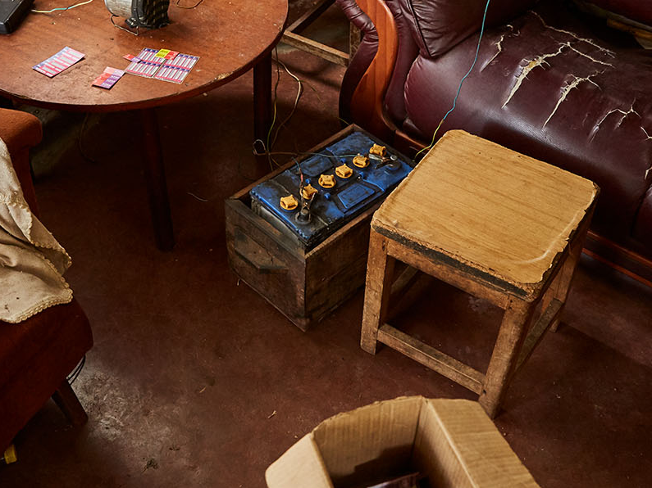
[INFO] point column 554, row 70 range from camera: 5.6ft
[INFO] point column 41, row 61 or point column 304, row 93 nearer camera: point column 41, row 61
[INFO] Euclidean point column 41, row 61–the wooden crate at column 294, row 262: 1.9ft
